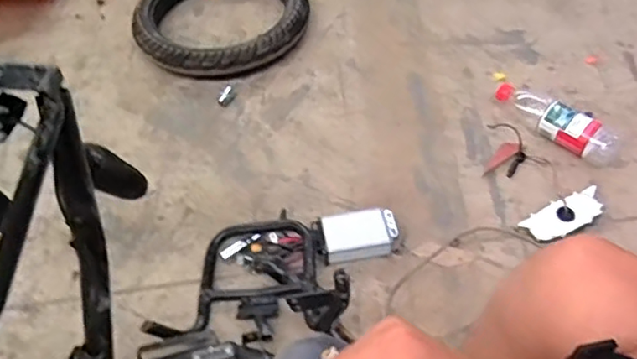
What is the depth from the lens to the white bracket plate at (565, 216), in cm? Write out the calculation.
Edges: (517, 226), (596, 187)
Real span across the view ≈ 14.0 cm
Apparent span = √((596 − 517)² + (226 − 187)²) = 88 px
Focal length ≈ 590 px
Depth = focal length × real span ÷ apparent span = 590 × 14.0 ÷ 88 = 93.9 cm
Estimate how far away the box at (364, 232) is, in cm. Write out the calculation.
Edges: (324, 241), (398, 228)
Real span across the view ≈ 11.6 cm
Apparent span = √((398 − 324)² + (241 − 228)²) = 75 px
Depth = focal length × real span ÷ apparent span = 590 × 11.6 ÷ 75 = 91.3 cm
